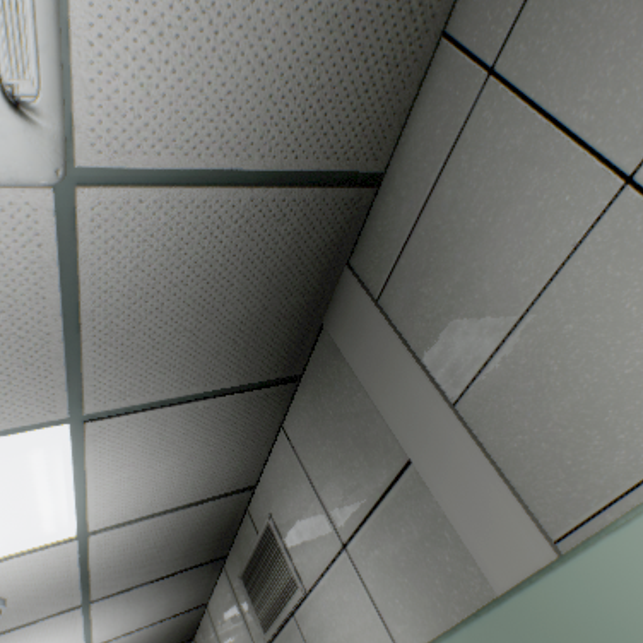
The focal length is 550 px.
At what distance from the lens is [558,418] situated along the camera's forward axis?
1408mm

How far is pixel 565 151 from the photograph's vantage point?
1350mm

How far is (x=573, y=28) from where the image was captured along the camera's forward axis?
132cm

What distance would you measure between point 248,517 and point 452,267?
7.76 feet

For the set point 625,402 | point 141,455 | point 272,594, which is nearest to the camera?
point 625,402

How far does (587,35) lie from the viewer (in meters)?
1.29

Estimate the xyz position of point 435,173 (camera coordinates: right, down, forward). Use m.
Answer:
(0.33, -0.42, 1.71)

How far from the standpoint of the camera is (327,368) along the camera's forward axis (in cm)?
235

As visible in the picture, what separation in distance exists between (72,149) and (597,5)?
1201 millimetres

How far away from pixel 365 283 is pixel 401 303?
0.21 metres

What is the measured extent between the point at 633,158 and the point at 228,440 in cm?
201

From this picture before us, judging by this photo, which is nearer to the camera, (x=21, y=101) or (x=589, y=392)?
(x=21, y=101)

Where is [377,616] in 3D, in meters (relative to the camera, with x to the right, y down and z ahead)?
(0.24, 1.28, 2.23)

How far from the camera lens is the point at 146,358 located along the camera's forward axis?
1.95m

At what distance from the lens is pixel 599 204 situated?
50.7 inches

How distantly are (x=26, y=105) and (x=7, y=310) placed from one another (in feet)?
2.03

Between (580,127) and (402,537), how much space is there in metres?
1.47

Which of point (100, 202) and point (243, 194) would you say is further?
point (243, 194)

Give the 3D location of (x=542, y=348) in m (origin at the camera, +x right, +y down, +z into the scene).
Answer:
(0.57, 0.08, 1.43)

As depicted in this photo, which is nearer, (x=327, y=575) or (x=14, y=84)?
(x=14, y=84)

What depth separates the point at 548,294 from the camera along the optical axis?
1411 millimetres

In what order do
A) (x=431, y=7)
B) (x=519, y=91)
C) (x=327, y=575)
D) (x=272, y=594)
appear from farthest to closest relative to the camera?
(x=272, y=594), (x=327, y=575), (x=431, y=7), (x=519, y=91)

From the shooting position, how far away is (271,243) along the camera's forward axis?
185cm
